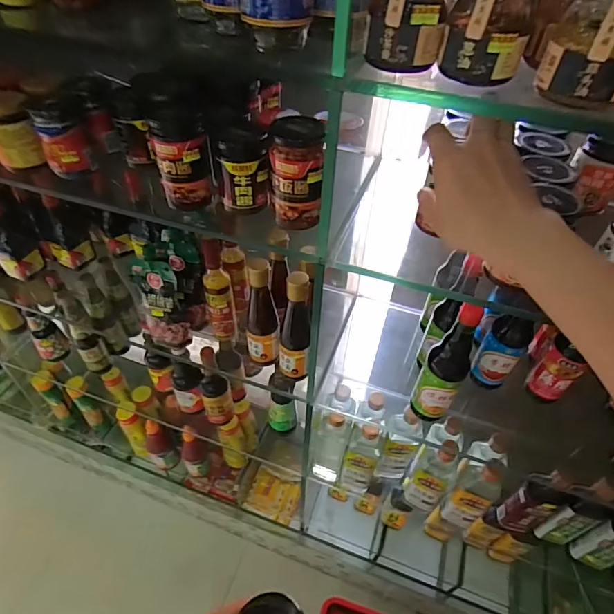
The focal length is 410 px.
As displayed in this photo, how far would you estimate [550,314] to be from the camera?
0.284 meters

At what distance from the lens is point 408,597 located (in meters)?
1.424

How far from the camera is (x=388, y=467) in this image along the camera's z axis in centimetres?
90.6

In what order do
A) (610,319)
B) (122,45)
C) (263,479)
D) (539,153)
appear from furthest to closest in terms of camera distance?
(263,479) → (122,45) → (539,153) → (610,319)

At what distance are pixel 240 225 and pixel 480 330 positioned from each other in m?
0.459

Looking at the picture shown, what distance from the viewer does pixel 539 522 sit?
84.8 cm

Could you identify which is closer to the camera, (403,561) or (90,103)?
(90,103)

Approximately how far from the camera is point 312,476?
0.945m

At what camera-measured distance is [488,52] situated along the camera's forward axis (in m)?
0.313

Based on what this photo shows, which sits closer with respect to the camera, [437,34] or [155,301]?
[437,34]

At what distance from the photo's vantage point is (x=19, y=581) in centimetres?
142.5

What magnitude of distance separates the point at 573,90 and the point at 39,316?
47.10 inches

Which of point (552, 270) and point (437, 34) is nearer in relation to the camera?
point (552, 270)

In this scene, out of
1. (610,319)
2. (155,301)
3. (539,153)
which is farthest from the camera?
(155,301)

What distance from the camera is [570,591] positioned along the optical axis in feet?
3.755

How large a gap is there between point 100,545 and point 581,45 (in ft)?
6.089

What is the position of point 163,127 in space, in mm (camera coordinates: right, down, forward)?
(-167, -209, 483)

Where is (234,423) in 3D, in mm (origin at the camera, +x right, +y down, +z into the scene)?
(-201, 321, 1144)

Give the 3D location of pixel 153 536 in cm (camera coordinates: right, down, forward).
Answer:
(-57.4, 86.2, 155.5)

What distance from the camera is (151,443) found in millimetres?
1187

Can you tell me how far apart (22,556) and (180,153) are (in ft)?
5.556

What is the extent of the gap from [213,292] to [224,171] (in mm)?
251

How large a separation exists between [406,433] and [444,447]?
78 mm
